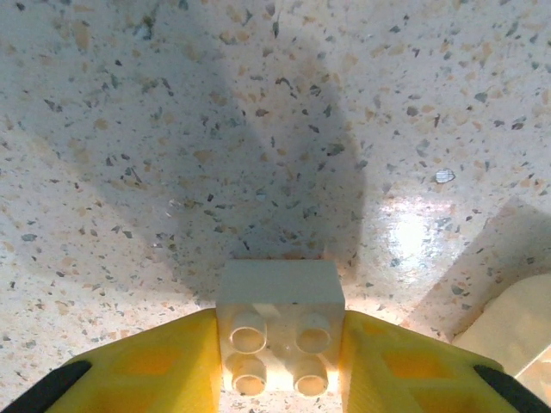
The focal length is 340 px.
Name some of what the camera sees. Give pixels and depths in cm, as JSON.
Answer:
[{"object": "cream four-stud brick", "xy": [280, 297], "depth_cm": 8.5}, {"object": "speckled table", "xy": [172, 129], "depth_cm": 8.4}]

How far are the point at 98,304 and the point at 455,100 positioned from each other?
118mm

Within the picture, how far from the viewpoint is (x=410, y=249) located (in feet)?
0.320

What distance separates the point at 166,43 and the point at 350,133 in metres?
0.048

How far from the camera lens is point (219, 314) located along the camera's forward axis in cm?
8.5

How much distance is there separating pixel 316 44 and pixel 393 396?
7.2 centimetres

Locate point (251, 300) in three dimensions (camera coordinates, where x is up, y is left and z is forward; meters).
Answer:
(-0.024, 0.006, 0.084)

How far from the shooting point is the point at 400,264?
10.0 centimetres

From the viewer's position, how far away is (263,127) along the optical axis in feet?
0.274

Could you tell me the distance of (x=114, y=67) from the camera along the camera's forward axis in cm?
7.8

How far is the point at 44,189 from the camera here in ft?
0.297

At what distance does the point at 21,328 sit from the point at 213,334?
0.076 m

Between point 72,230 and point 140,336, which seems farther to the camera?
point 72,230

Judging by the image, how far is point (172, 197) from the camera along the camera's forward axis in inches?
3.59

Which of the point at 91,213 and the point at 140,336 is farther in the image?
the point at 91,213

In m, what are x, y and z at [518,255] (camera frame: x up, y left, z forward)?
(-0.015, -0.072, 0.098)

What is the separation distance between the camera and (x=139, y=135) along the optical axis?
0.084 metres
